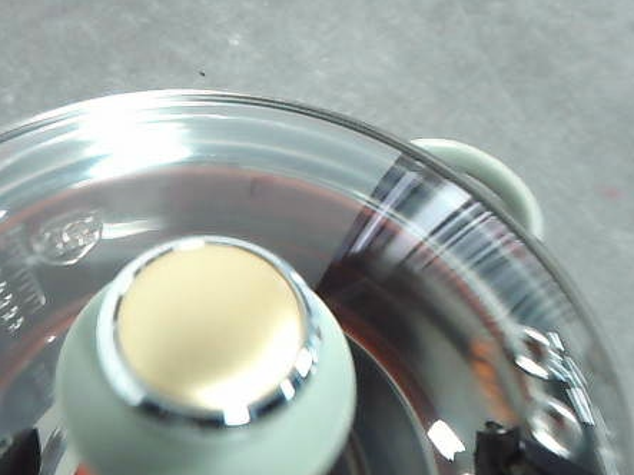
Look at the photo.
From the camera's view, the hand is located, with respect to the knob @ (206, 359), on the right.
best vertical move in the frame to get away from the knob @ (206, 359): down
